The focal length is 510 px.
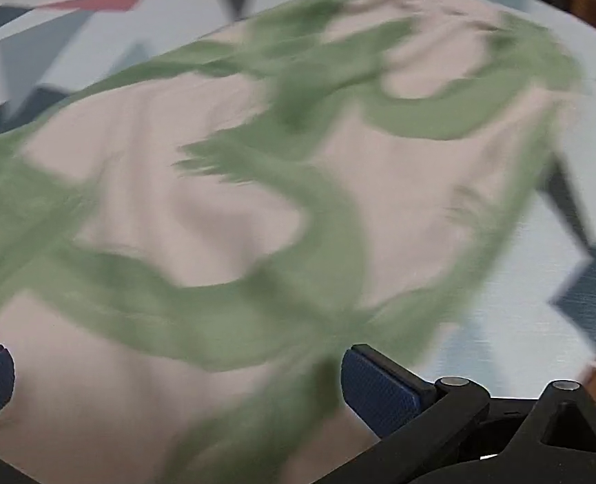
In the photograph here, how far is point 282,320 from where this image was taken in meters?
0.196

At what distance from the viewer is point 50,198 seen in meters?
0.244

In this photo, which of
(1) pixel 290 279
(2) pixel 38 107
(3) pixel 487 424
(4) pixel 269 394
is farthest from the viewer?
(2) pixel 38 107

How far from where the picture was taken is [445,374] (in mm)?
184

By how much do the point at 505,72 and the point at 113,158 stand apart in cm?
23.5

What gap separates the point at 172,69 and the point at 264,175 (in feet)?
0.390

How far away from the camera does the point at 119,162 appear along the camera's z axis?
0.257m

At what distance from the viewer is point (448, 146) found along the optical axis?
0.249m

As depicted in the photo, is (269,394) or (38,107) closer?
(269,394)

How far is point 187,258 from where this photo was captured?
0.714ft

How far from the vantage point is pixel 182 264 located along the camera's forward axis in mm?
216

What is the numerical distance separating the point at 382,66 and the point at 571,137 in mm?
119

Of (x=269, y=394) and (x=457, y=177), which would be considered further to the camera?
(x=457, y=177)

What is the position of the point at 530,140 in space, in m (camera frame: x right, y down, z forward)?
(0.127, -0.051, 0.252)

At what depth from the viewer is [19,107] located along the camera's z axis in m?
0.320

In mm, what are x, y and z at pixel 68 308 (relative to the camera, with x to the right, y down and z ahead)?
(-96, 29, 202)

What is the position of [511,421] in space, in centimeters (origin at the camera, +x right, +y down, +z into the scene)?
(4.2, 3.3, 8.7)

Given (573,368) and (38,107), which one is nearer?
(573,368)

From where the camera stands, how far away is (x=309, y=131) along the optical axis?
0.262 metres

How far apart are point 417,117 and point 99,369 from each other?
7.75 inches

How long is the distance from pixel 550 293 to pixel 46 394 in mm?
211

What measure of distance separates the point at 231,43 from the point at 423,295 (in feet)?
0.717

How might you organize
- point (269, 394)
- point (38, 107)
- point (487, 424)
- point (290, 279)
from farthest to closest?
point (38, 107) > point (290, 279) > point (269, 394) > point (487, 424)
